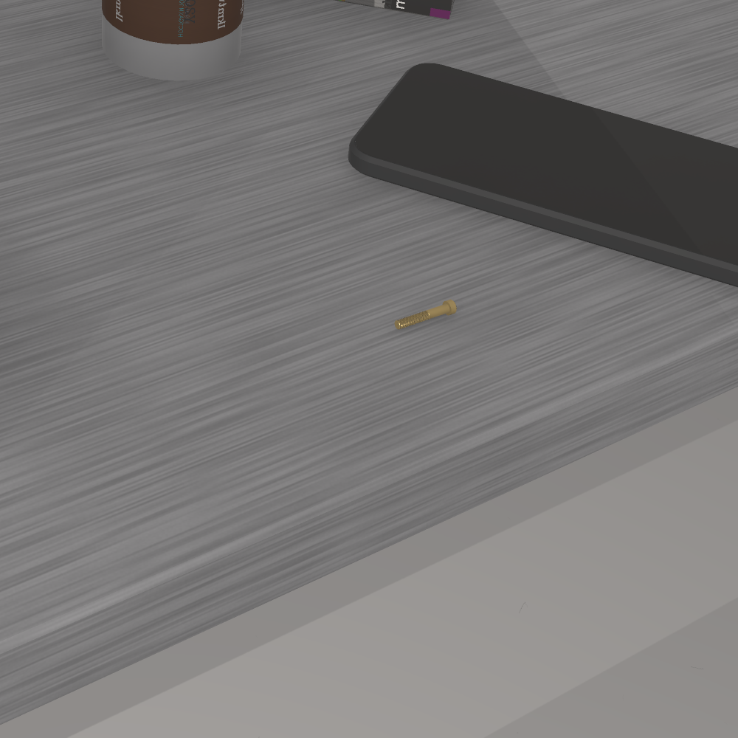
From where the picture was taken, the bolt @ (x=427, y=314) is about 522 mm away.
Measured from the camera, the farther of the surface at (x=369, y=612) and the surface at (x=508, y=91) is the surface at (x=369, y=612).
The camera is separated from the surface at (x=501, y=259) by 555 mm.
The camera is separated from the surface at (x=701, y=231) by 566 mm.
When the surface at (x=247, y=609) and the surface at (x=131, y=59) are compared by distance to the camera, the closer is the surface at (x=247, y=609).
